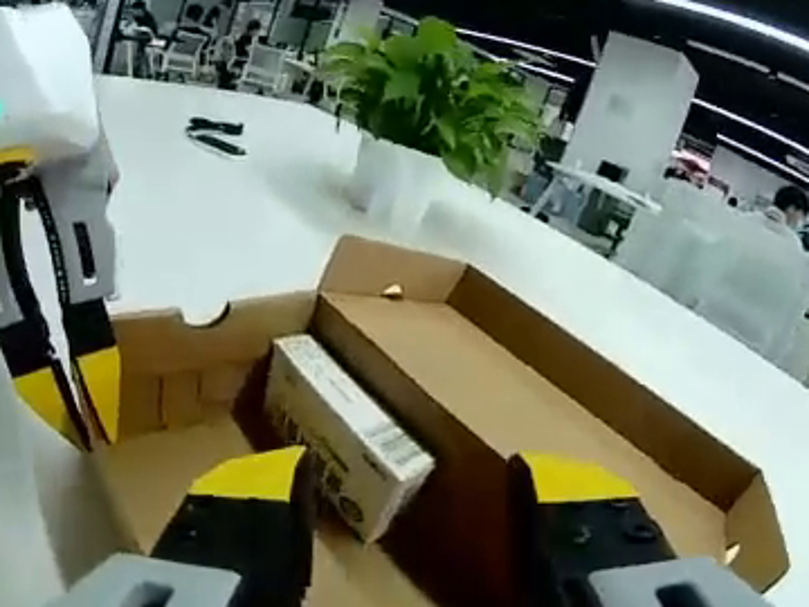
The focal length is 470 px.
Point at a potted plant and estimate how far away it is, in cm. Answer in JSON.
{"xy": [434, 109], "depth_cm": 67.0}
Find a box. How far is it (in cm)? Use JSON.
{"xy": [320, 408], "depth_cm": 24.5}
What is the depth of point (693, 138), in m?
4.49
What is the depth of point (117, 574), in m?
0.05
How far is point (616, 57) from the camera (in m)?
4.64
